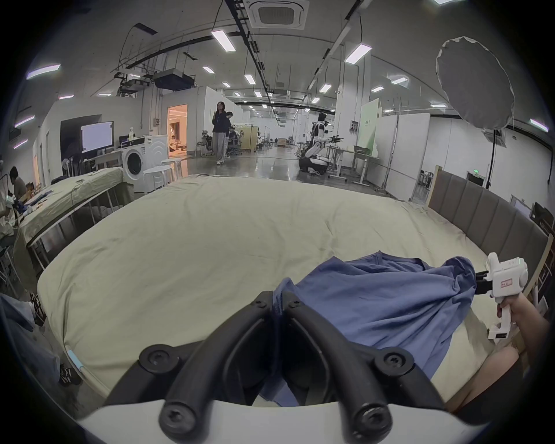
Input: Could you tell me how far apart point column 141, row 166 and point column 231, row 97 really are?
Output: I'd say 6.94 meters.
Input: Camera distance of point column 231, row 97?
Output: 6.25 meters, roughly.
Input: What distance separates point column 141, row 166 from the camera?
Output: Depth: 1.75 meters.
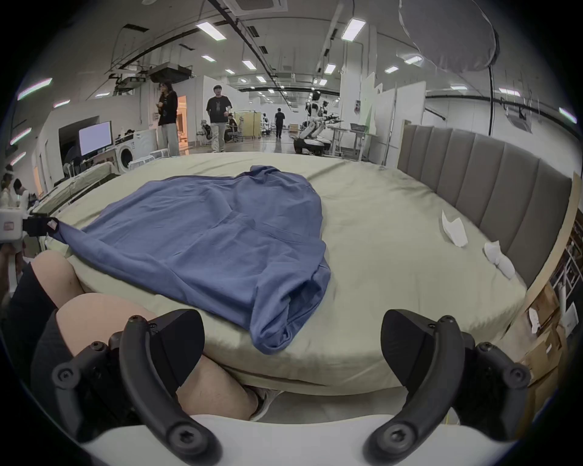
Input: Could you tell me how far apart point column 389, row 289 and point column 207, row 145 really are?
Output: I'd say 7.29 meters.
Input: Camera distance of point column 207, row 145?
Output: 5.64 meters, roughly.
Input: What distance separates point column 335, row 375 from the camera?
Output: Depth: 0.13 meters.
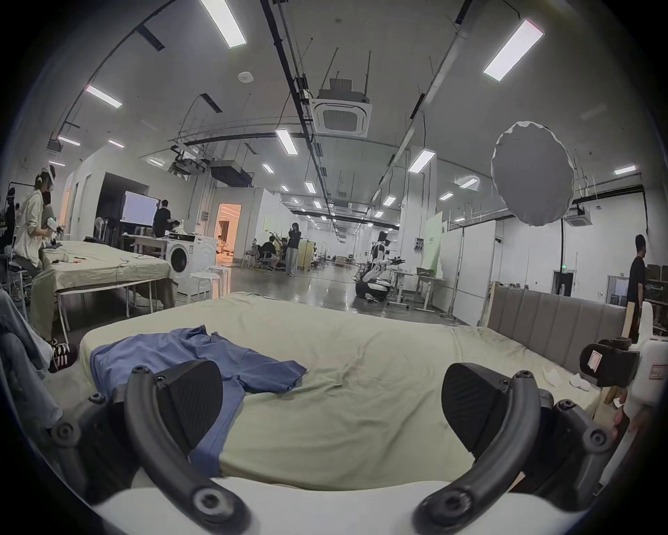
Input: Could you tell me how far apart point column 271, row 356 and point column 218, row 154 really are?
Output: I'd say 8.68 meters.
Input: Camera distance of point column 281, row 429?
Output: 0.29 meters, roughly.
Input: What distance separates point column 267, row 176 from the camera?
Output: Depth: 8.27 meters.
